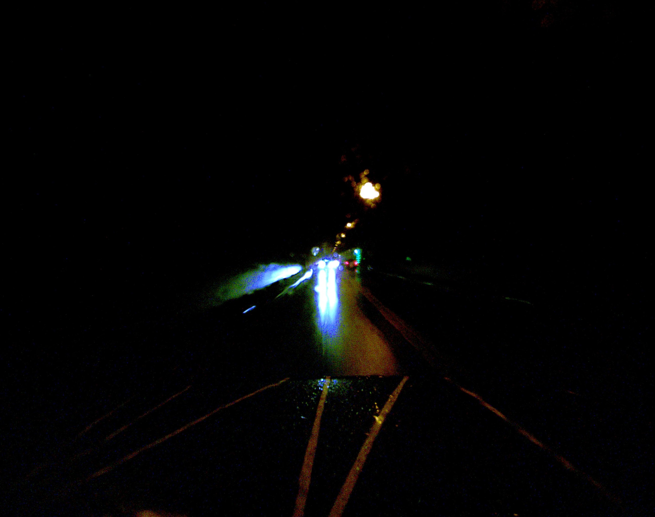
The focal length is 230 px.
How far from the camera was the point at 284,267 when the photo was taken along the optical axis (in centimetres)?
1818

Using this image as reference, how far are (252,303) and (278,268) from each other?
7.56 meters

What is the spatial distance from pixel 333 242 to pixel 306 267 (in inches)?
682

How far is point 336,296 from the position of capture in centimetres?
1015

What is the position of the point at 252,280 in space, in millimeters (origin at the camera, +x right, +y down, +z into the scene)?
(-3516, 909, 10620)

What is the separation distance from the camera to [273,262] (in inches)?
583

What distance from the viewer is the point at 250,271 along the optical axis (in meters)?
10.5

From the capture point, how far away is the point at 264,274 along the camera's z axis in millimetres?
12557

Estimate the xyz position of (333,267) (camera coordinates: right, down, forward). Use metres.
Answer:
(0.69, 1.04, 36.19)

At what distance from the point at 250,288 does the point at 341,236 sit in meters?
26.9

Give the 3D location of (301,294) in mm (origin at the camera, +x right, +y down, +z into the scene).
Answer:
(-1264, 1581, 10703)

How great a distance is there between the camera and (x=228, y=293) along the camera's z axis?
8.02m

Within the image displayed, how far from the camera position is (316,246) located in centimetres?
5367

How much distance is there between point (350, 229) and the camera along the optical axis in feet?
87.3

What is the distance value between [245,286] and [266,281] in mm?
3061

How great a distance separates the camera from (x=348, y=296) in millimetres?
10125

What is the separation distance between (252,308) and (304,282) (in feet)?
30.2
